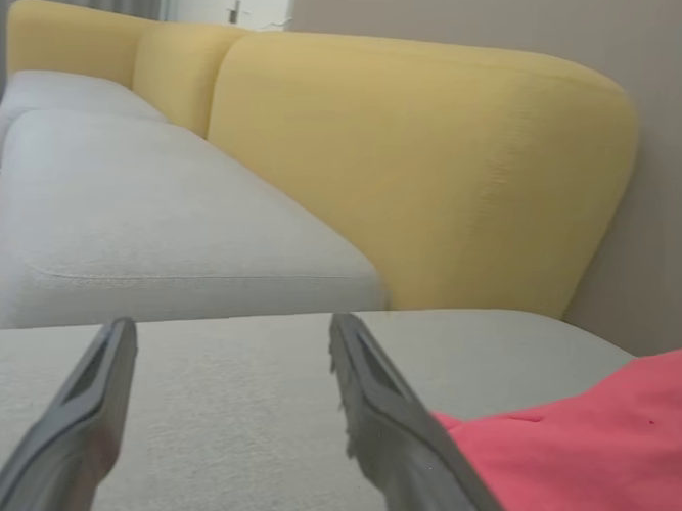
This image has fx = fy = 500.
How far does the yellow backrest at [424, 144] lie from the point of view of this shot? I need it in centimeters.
The estimated depth of the yellow backrest at [424, 144] from the camera is 81.9 cm.

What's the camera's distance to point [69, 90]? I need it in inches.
Point [69, 90] sits 70.4 in from the camera.

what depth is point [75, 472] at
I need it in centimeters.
From the lens, point [75, 472] is about 6.3 cm away.

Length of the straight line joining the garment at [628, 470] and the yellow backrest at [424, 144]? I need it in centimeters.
The distance of the garment at [628, 470] from the yellow backrest at [424, 144] is about 61.2 cm.

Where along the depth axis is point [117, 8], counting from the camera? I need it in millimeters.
In camera coordinates, point [117, 8] has a depth of 3180 mm.

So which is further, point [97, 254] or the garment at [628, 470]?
Of point [97, 254] and the garment at [628, 470], the one farther from the camera is point [97, 254].

